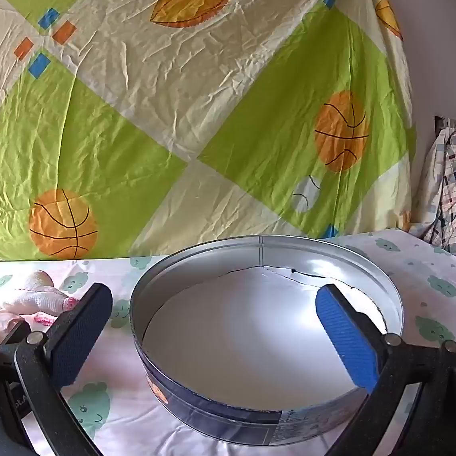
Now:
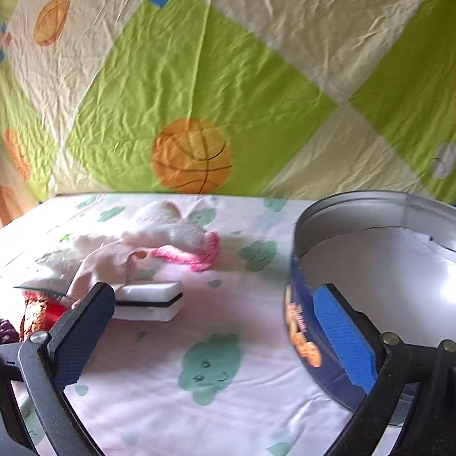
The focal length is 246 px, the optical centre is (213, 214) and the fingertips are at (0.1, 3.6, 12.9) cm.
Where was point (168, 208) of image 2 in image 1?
[40, 277]
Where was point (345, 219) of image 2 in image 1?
[198, 269]
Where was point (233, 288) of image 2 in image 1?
[100, 344]
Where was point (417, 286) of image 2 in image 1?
[276, 319]
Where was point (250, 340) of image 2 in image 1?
[116, 386]
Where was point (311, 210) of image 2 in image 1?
[156, 269]
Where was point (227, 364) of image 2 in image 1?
[100, 408]
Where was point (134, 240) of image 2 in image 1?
[12, 308]
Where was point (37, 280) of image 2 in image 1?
out of view
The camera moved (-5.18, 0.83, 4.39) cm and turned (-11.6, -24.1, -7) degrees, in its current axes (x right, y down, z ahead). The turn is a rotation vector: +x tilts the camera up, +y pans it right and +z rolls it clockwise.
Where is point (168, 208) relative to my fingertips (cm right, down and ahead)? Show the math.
In image 1: (40, 277)
Lens distortion: too large to triangulate
Estimated depth ≈ 28.1 cm
Right of the camera = (x - centre x) · depth / focal length = (168 - 213) · 28.1 / 246 = -5.1 cm
Down from the camera = (y - centre y) · depth / focal length = (208 - 214) · 28.1 / 246 = -0.7 cm
Offset = (right, down, depth) - fingertips = (-5.1, -0.7, 28.1) - (0.1, 3.6, 12.9) = (-5.2, -4.3, 15.2) cm
Between the fingers? no
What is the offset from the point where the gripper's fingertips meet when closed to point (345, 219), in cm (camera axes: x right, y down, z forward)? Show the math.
In image 1: (198, 269)
Lens distortion: too large to triangulate
Estimated depth ≈ 28.1 cm
Right of the camera ≈ 16.7 cm
Down from the camera ≈ 0.6 cm
Offset = (right, down, depth) - fingertips = (16.7, 0.6, 28.1) - (0.1, 3.6, 12.9) = (16.6, -3.0, 15.2) cm
Between the fingers? no
